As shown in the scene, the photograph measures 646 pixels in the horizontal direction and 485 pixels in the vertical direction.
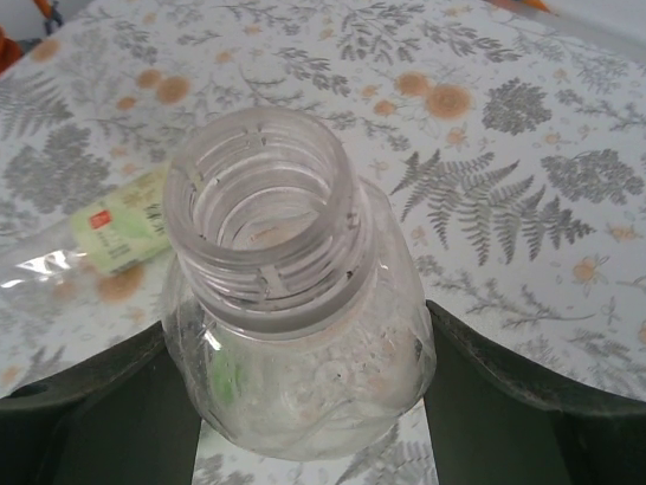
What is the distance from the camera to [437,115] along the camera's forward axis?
16.88 inches

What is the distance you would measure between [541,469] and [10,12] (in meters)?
0.783

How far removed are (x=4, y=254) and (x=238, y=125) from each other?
461 mm

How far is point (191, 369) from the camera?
11.5cm

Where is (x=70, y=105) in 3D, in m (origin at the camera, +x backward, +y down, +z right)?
(-0.533, -0.158, -0.292)

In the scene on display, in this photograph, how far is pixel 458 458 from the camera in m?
0.100

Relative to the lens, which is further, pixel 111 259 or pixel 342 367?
pixel 111 259

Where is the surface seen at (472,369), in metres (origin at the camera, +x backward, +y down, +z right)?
(-0.091, 0.025, 0.029)

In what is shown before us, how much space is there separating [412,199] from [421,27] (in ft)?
0.674

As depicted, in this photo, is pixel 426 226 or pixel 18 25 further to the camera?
pixel 18 25

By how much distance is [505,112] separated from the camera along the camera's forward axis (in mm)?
416

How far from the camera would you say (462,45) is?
18.13 inches

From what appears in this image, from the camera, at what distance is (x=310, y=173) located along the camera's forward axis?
109 mm

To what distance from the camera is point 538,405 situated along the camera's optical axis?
0.214ft

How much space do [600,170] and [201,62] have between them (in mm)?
415

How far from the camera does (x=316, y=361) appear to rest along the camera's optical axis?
4.20 inches

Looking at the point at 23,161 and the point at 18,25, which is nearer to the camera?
the point at 23,161
